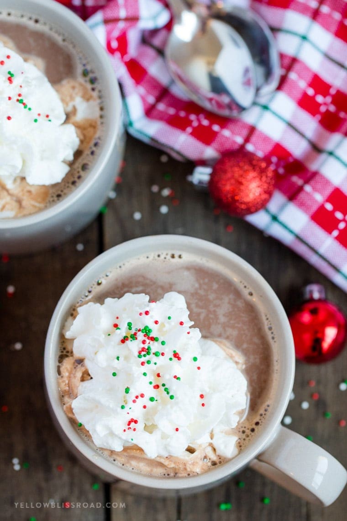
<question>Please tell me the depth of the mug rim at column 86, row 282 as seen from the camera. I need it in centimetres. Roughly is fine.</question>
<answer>Approx. 35 cm.</answer>
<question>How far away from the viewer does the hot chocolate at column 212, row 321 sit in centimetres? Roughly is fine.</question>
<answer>Approx. 35 cm.</answer>
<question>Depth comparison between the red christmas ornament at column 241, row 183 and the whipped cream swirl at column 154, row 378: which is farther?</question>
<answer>The red christmas ornament.</answer>
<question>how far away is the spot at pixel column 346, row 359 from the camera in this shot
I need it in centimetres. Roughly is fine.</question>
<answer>Approx. 41 cm.</answer>
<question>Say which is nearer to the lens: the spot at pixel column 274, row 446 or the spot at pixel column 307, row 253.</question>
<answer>The spot at pixel column 274, row 446.</answer>
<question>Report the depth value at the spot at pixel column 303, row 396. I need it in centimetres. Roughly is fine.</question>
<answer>Approx. 40 cm.</answer>
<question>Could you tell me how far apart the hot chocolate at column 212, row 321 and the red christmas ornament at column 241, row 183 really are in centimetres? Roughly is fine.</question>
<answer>Approx. 6 cm.</answer>
